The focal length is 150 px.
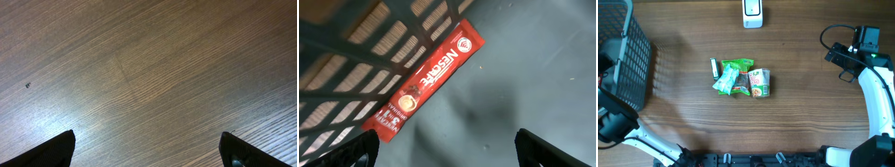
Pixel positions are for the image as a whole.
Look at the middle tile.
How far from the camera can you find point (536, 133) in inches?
6.18

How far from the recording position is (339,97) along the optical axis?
0.106 metres

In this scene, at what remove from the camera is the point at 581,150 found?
0.152m

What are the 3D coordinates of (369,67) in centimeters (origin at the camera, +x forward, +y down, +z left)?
(10.6, -1.2, 5.5)

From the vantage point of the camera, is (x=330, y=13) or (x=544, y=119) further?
(x=544, y=119)

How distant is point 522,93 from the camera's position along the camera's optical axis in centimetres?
15.9

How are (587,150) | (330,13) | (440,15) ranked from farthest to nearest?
(587,150), (440,15), (330,13)

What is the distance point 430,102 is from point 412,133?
4.1cm

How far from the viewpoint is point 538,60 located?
15.8 centimetres

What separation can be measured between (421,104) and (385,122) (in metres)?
0.043

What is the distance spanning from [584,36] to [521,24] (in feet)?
0.214

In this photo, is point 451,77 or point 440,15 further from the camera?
point 451,77

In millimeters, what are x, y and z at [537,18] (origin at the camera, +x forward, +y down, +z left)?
(159, -70, -96)

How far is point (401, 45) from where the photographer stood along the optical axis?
11.5 cm

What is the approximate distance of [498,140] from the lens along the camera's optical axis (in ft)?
0.527

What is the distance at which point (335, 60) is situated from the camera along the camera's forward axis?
0.082 meters

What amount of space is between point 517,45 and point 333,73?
0.162 meters
